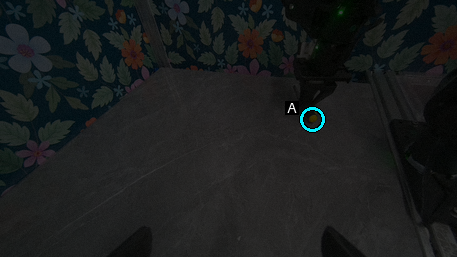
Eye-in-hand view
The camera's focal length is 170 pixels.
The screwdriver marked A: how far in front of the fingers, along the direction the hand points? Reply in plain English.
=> Looks like 289 millimeters.
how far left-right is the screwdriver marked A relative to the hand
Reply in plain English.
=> I'd say 170 millimeters right.
